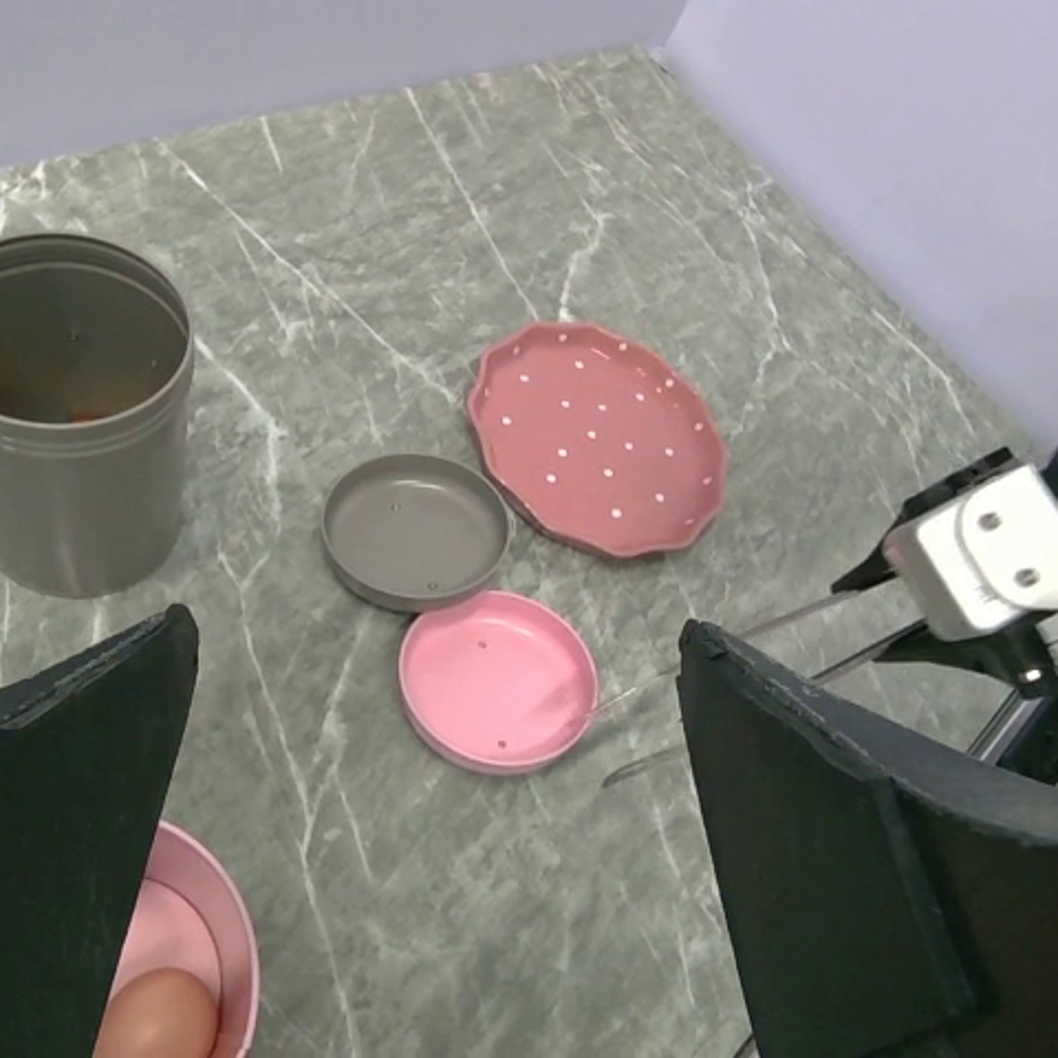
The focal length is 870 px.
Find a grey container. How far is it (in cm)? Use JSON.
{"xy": [58, 336], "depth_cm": 42.0}
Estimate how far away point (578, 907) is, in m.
0.462
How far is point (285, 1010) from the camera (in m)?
0.395
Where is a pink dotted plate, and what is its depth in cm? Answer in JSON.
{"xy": [600, 441], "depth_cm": 61.7}
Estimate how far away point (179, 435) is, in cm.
39.8
